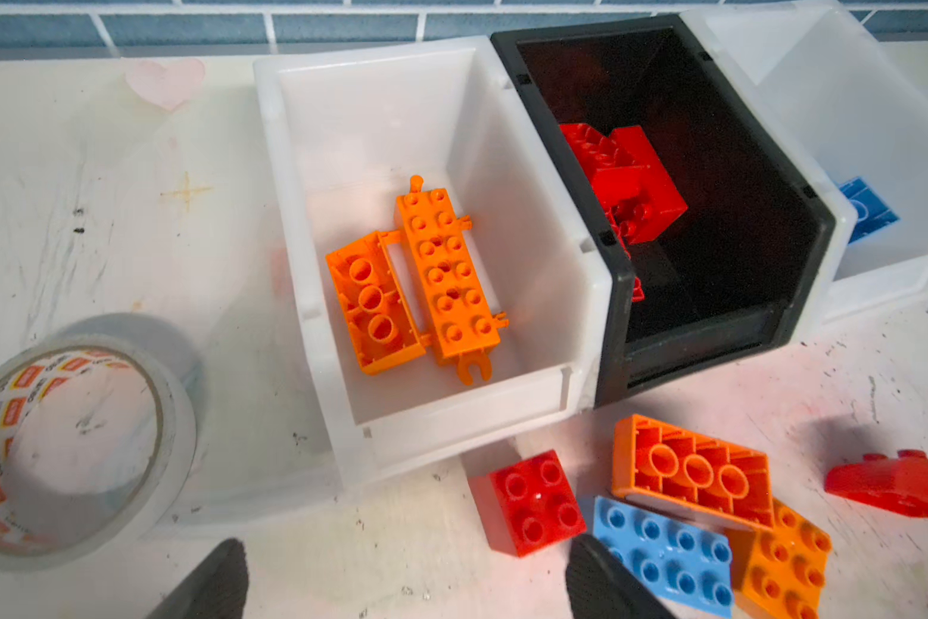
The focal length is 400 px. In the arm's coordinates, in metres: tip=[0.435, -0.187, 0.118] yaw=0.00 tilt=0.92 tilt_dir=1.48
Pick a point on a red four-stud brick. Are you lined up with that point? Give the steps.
Red four-stud brick: pixel (531, 501)
Where the gripper would land if it went straight down: (379, 530)
Offset right in the picture ≈ 0.060 m
Offset up in the picture ≈ 0.010 m
Picture right, in the arm's axes = (cos(yaw), sin(yaw)) = (cos(0.00), sin(0.00)) = (1.000, 0.000)
Picture up, in the arm's axes = (-sin(yaw), cos(yaw)) = (0.000, 1.000)
Move = offset right · picture right + offset up · picture up = 0.060 · (1.000, 0.000) + 0.010 · (0.000, 1.000) = (0.060, 0.010) m
Goal = tip + move = (0.435, -0.187) + (0.060, 0.010) = (0.495, -0.177) m
Distance to move = √(0.060² + 0.010²) = 0.061 m
Lined up (within 0.02 m)? 0.061 ≥ 0.02, so no
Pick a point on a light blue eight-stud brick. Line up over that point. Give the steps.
Light blue eight-stud brick: pixel (664, 556)
Where the gripper would land if it went straight down: (379, 530)
Offset right in the picture ≈ 0.127 m
Offset up in the picture ≈ -0.010 m
Picture right, in the arm's axes = (cos(yaw), sin(yaw)) = (cos(0.00), sin(0.00)) = (1.000, 0.000)
Picture up, in the arm's axes = (-sin(yaw), cos(yaw)) = (0.000, 1.000)
Move = offset right · picture right + offset up · picture up = 0.127 · (1.000, 0.000) + (-0.010) · (0.000, 1.000) = (0.127, -0.010) m
Goal = tip + move = (0.435, -0.187) + (0.127, -0.010) = (0.562, -0.197) m
Distance to move = √(0.127² + (-0.010)²) = 0.127 m
Lined up before moving (within 0.02 m)? 0.127 ≥ 0.02, so no
